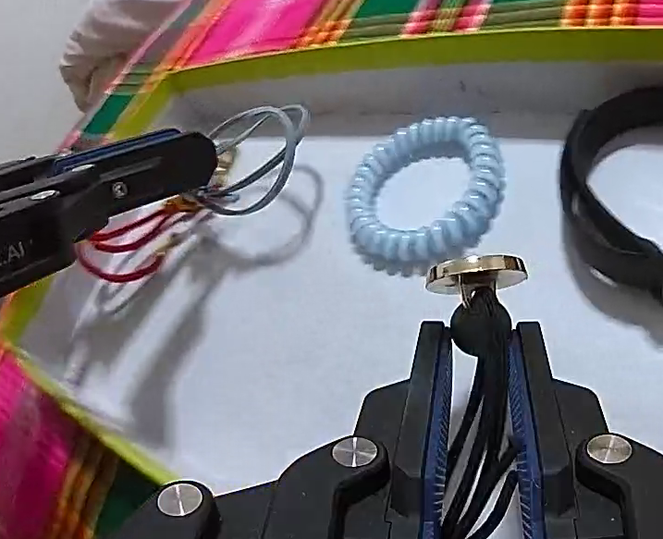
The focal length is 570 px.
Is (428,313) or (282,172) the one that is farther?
(282,172)

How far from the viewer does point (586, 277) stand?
0.137 meters

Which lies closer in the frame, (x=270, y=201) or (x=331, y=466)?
(x=331, y=466)

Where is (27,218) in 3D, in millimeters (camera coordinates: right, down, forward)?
(-76, -10, 126)

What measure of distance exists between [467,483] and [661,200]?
9.4 centimetres

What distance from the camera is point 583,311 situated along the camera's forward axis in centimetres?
13.3

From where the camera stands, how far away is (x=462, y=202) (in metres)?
0.161

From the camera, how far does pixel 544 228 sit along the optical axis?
151mm

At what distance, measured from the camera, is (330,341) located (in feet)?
0.556

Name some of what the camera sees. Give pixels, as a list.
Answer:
- black cord hair tie (479, 318)

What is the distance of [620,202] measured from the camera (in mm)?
142

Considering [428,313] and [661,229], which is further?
[428,313]

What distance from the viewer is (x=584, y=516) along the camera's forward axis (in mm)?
66

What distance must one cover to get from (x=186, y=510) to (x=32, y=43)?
1545 millimetres

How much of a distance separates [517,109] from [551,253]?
0.183 ft

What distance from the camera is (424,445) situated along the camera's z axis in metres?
0.082

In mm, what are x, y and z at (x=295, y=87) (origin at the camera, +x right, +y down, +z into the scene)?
(-16, -73, 223)

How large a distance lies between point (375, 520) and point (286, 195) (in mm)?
155
